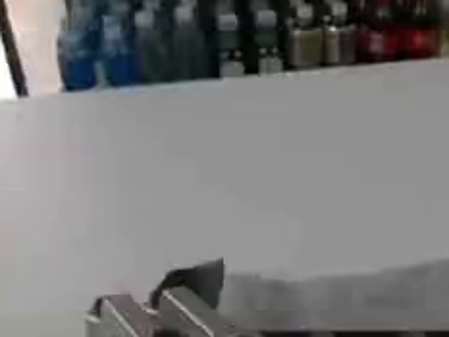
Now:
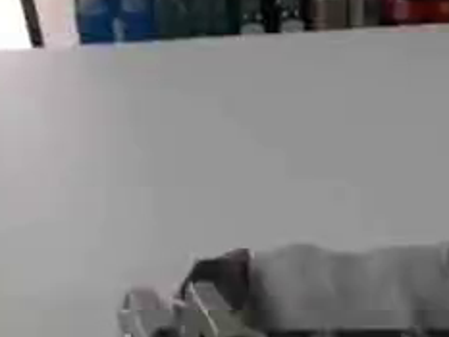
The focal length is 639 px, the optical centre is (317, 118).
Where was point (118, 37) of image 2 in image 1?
[100, 81]
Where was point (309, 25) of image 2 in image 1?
[287, 62]
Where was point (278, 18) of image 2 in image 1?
[256, 55]
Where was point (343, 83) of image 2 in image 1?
[297, 123]
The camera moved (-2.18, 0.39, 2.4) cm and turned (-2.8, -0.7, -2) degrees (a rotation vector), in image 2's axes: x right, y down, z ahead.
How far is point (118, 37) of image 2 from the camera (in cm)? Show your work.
Same point in image 1: (100, 81)
Lens distortion: small
Corrected for the turn = (100, 81) rotated by (2.8, 0.7, 2) degrees = (110, 42)
Shift in x = 110 - 118 = -8 px, too small to triangulate
Estimated depth ≈ 118.9 cm
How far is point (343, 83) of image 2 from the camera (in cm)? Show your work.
Same point in image 1: (297, 123)
Lens distortion: small
Corrected for the turn = (297, 123) rotated by (2.8, 0.7, 2) degrees = (305, 91)
Shift in x = 305 - 343 = -38 px
Pixels from centre = 305 - 317 = -12 px
Depth = (focal length · move right - pixels from centre · move ahead) / shift = (639 · (-2.18) - (-12) · 2.4) / (-38) = (-1393.02 - (-28.8)) / (-38) = -1364.22 / (-38) = 35.9 cm
